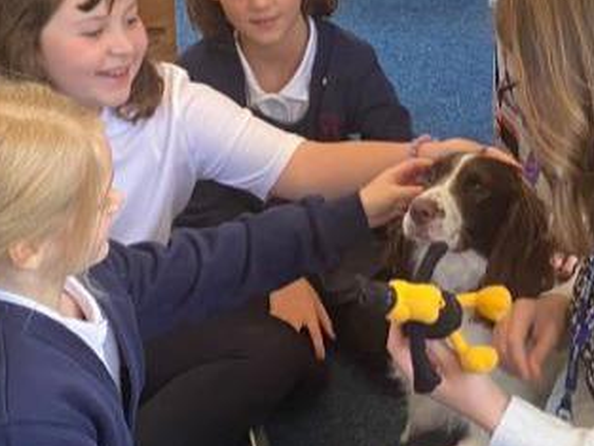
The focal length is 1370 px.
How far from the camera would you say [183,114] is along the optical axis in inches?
81.9

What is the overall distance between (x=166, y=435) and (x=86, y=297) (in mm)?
623

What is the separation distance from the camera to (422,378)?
4.71 ft

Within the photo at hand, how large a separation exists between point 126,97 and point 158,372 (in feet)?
1.36

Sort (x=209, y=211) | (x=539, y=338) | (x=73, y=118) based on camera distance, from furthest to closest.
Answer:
1. (x=209, y=211)
2. (x=539, y=338)
3. (x=73, y=118)

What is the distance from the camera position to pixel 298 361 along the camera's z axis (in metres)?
2.17

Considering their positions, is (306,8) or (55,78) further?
(306,8)

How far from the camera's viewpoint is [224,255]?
1.73 metres

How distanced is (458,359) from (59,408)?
0.41 m

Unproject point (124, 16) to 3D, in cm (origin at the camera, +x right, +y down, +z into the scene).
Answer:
(-25, -30, 198)

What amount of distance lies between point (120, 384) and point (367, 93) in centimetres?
97

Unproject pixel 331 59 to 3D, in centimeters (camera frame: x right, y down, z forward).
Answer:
(6, -28, 233)

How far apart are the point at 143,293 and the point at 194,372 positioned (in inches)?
15.6

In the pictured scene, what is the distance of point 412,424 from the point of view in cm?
198

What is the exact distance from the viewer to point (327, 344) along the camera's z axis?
7.86ft

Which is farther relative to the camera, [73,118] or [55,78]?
[55,78]

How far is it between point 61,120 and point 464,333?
597mm

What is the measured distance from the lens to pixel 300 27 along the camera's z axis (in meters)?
2.31

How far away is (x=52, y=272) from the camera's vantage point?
1.35 metres

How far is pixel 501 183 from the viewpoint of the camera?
175cm

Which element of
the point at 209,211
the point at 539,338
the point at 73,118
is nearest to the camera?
the point at 73,118

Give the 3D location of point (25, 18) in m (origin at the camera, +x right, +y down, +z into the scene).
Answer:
(-0.37, -0.28, 1.92)
